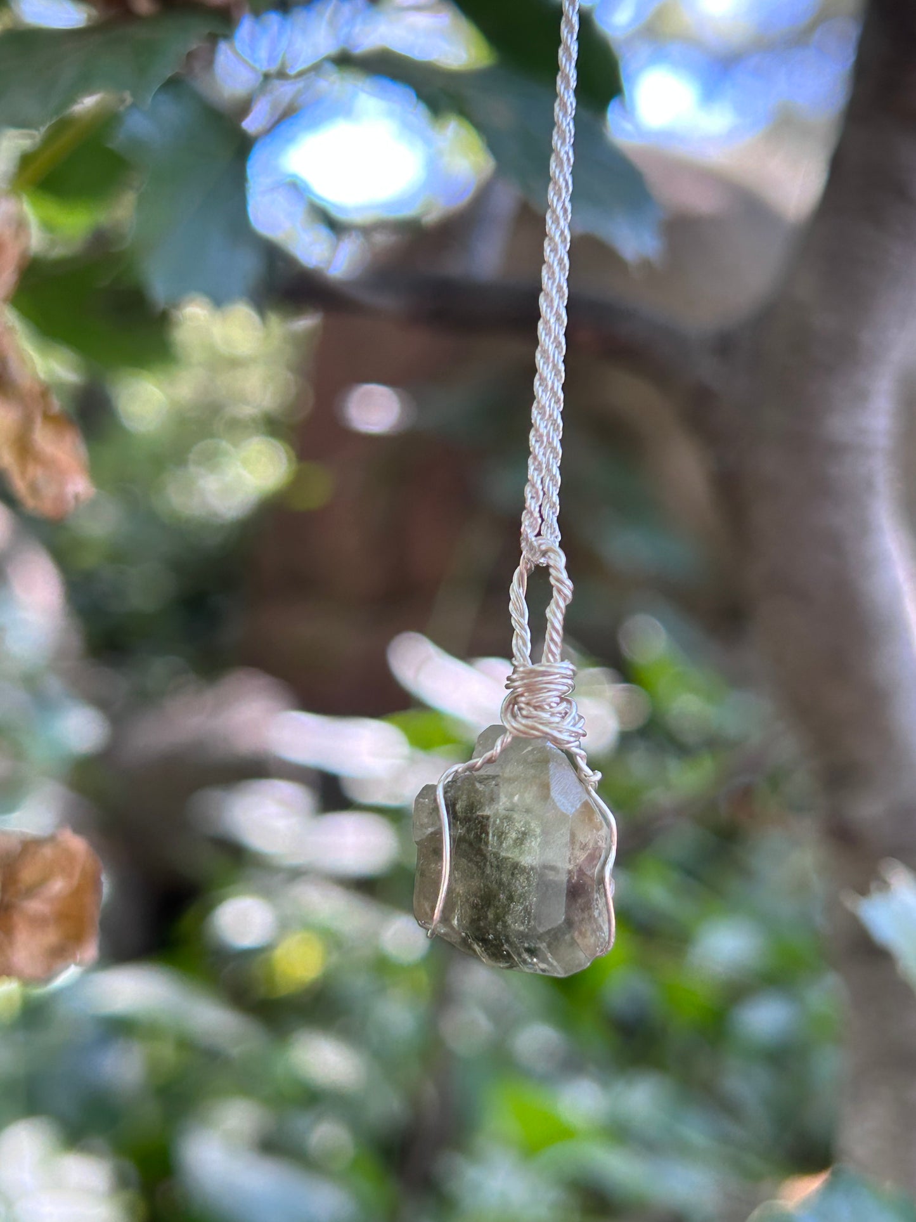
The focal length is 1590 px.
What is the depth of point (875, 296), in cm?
39.6
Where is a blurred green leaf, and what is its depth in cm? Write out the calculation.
Position in the image: (529, 149)
Opposite edges: (367, 56), (658, 233)
Apparent span = sqrt((658 - 367)**2 + (233 - 56)**2) = 341 px
Physical span ~ 7.6 cm
Distance from the camera = focal length * physical span / apparent span = 1590 * 7.6 / 341 = 35.4 cm
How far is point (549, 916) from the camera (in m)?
0.271
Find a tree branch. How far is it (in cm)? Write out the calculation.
Position in the image: (515, 317)
Opposite edges: (287, 280), (719, 350)
Apparent span = sqrt((719 - 287)**2 + (350 - 280)**2) = 438 px
Physical span ~ 12.0 cm
Distance from the camera = focal length * physical span / apparent span = 1590 * 12.0 / 438 = 43.6 cm
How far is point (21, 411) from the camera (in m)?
0.325
